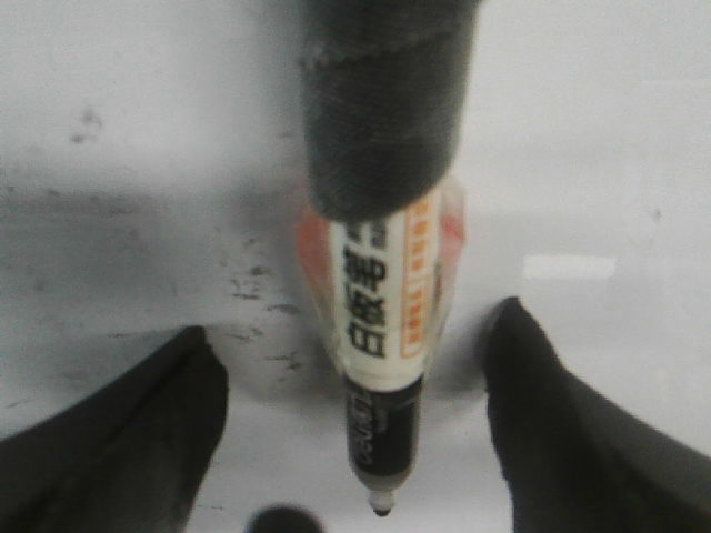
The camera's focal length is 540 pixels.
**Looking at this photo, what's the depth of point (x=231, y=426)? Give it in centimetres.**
14.0 centimetres

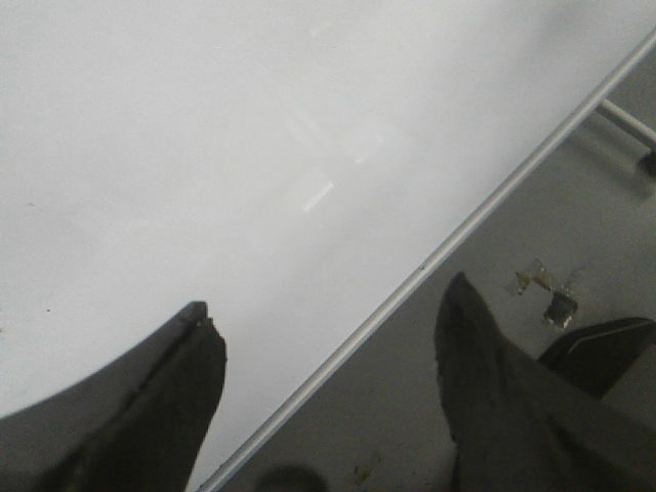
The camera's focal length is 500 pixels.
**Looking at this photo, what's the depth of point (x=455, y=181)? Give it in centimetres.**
42.9 centimetres

